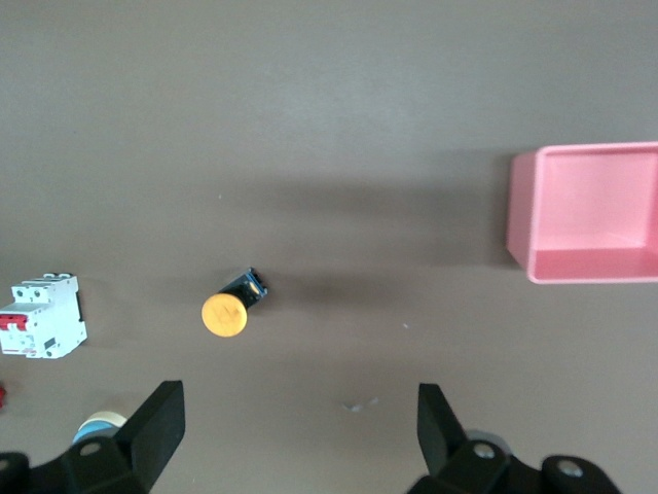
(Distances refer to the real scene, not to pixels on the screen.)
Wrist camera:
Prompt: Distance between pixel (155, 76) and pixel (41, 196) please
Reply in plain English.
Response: It comes to 17.3 cm.

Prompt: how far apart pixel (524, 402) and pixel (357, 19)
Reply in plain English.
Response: ~42.2 cm

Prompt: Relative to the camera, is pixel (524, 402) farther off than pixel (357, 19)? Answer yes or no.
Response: Yes.

